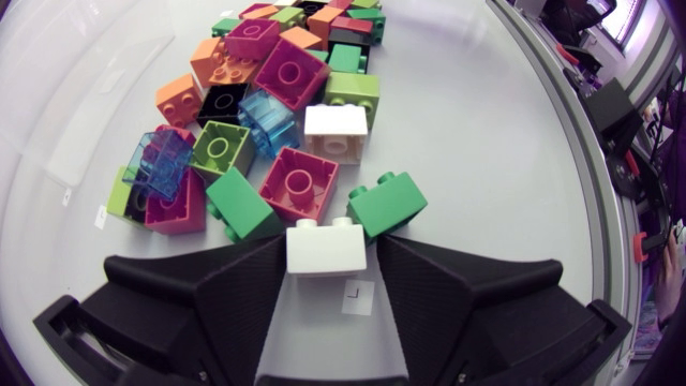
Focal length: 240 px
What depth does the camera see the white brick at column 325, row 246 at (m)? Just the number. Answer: 0.095
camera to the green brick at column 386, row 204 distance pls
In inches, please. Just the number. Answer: 4.1
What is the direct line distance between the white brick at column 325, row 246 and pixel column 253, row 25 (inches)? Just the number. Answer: 6.8
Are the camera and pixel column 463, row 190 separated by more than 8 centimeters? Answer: yes
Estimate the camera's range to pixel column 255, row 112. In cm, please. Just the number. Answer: 12.6
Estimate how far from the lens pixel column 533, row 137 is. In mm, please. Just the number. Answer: 164
